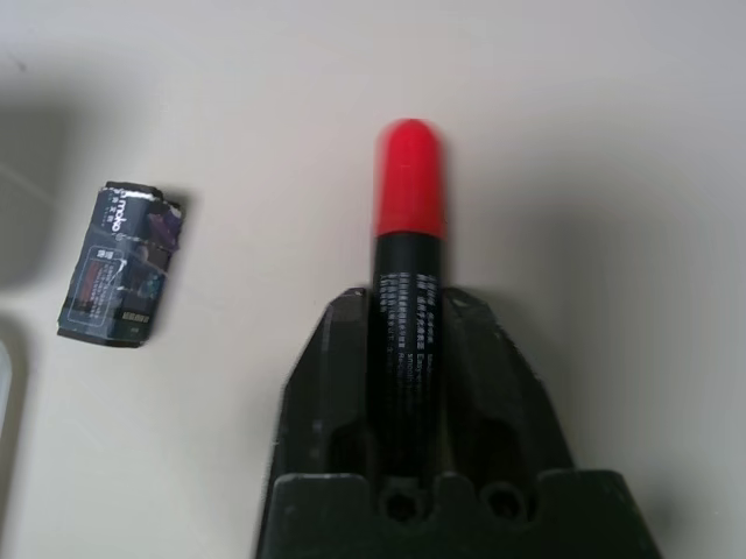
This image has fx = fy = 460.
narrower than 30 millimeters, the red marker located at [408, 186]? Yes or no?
Yes
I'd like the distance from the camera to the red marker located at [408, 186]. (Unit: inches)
4.7 inches
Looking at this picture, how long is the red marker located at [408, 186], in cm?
9.2 centimeters
